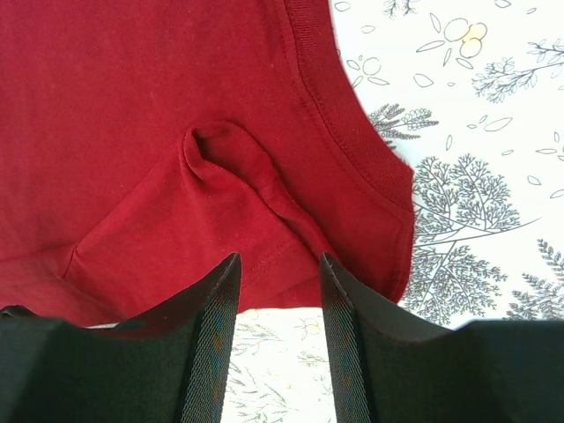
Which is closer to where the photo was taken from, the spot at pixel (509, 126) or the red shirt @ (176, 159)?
spot at pixel (509, 126)
